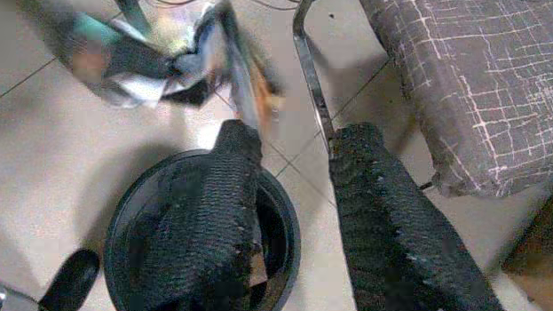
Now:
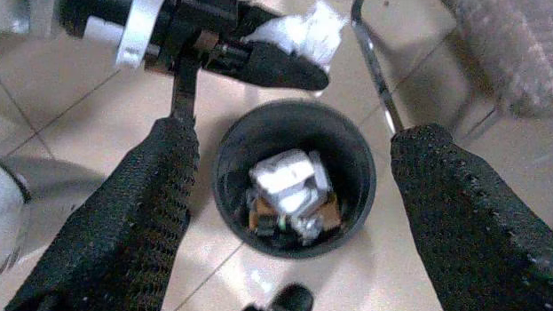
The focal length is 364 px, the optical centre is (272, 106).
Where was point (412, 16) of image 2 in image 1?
[358, 31]
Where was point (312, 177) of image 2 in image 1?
hidden
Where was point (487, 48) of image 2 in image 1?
[428, 115]
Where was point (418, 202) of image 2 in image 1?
on the gripper
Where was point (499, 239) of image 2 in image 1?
on the gripper
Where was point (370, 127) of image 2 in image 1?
[309, 157]
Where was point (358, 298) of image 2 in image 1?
out of view
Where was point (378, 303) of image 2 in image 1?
out of view
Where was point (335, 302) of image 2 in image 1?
out of view
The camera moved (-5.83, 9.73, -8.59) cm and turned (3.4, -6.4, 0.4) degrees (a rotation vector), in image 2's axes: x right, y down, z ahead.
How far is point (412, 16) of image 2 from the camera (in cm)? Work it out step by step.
Match in image 1: (358, 31)
Lens distortion: small
With the camera's turn undone = (358, 31) rotated by (-3.4, 6.4, -0.4) degrees = (401, 50)
Disparity in y = 50 - 16 = 34 px
Pixels from centre = 50 - 106 = -56 px
Depth = (focal length · move down - pixels from centre · move ahead) / disparity = (364 · 9.73 - (-56) · (-8.59)) / 34 = (3541.72 - 481.04) / 34 = 3060.68 / 34 = 90.0 cm
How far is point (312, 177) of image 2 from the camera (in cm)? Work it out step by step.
Match in image 1: hidden, so can't triangulate
Depth ≈ 65.2 cm
